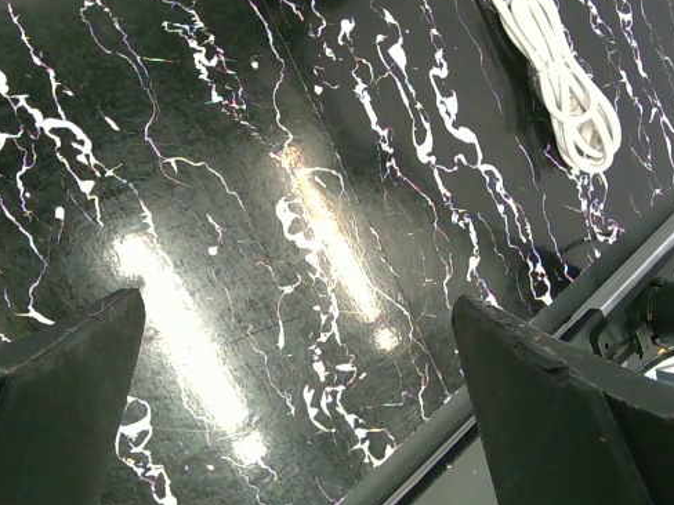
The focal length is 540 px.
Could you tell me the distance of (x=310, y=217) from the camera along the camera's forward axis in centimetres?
36.8

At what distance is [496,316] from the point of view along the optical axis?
0.408ft

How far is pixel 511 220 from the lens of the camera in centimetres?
47.1

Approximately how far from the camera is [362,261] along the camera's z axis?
1.279ft

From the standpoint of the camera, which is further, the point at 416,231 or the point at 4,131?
the point at 416,231

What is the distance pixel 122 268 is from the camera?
0.994ft

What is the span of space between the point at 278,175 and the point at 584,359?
27.9 centimetres

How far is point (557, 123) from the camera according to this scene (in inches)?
18.99

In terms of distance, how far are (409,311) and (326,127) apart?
0.150m

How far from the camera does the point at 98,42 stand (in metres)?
0.298

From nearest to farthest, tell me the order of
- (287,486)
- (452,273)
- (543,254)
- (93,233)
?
(93,233) < (287,486) < (452,273) < (543,254)

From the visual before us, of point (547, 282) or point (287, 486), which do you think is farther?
point (547, 282)

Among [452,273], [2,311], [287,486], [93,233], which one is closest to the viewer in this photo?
[2,311]

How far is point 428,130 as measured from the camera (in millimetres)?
425

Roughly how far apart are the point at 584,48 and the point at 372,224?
313 mm

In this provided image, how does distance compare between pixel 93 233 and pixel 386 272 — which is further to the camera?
pixel 386 272

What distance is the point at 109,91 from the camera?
30.1cm

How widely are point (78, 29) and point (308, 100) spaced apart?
150 millimetres

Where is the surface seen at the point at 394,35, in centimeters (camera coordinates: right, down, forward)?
(4.4, -16.7, 41.0)

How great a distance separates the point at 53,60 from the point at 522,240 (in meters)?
0.385

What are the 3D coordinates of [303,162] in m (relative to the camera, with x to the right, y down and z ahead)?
(-0.023, -0.062, 0.366)

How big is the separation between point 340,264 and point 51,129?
0.200 meters

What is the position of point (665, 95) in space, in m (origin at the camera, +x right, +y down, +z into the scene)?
(0.360, -0.173, 0.603)
